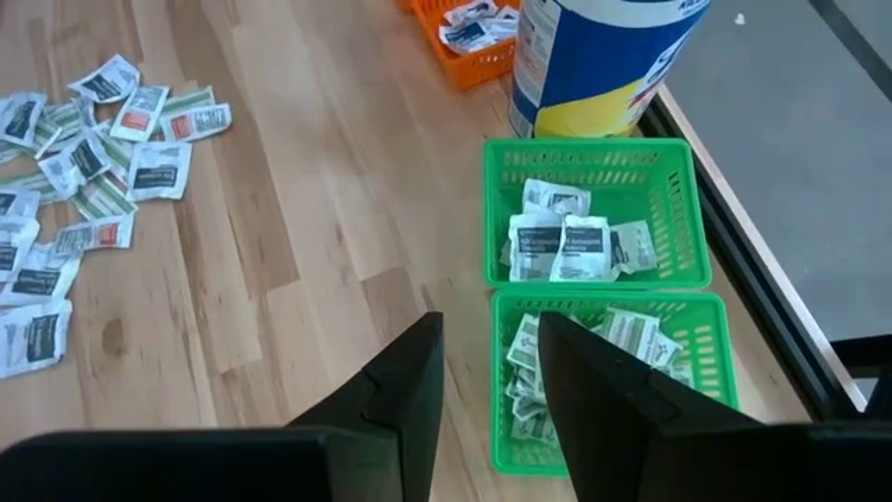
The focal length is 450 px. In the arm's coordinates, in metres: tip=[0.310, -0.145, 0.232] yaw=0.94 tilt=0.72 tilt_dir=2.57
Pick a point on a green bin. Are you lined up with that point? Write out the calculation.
Green bin: at (683, 209)
Spot straight below the gripper: (486, 388)
Gap right in the picture ≈ 0.145 m
Gap up in the picture ≈ 0.121 m
Picture right, in the arm's axes = (cos(yaw), sin(yaw)) = (cos(0.94), sin(0.94)) = (0.590, 0.808)
Picture up, in the arm's axes = (-sin(yaw), cos(yaw)) = (-0.808, 0.590)
Move = gap right × picture right + gap up × picture up = 0.145 × (0.590, 0.808) + 0.121 × (-0.808, 0.590) = (-0.012, 0.189) m
New position = tip + move = (0.310, -0.145) + (-0.012, 0.189) = (0.298, 0.044) m
Length of the move = √((-0.012)² + 0.189²) = 0.189 m
Lined up (within 0.02 m)? 0.189 ≥ 0.02, so no
